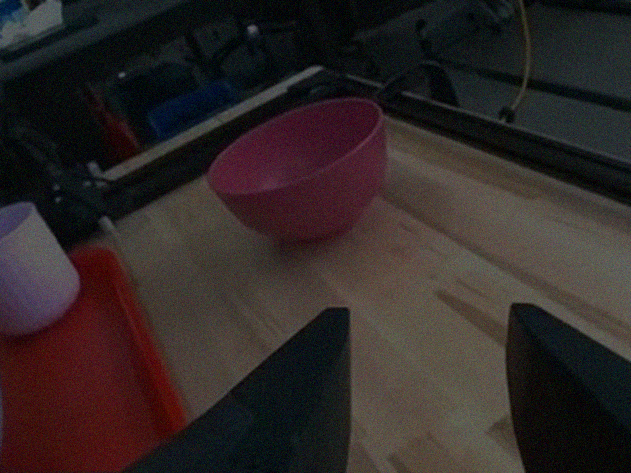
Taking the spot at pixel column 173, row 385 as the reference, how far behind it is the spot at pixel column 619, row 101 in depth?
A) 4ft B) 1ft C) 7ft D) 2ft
C)
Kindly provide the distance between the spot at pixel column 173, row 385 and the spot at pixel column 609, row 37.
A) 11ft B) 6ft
A)
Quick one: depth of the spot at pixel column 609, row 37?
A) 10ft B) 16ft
A)
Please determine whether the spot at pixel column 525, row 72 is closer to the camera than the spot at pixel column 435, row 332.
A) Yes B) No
B)
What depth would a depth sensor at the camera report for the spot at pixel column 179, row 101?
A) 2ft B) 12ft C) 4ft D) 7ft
B)
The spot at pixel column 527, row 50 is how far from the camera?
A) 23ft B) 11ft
B)
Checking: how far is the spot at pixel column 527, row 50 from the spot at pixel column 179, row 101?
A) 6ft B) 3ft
A)
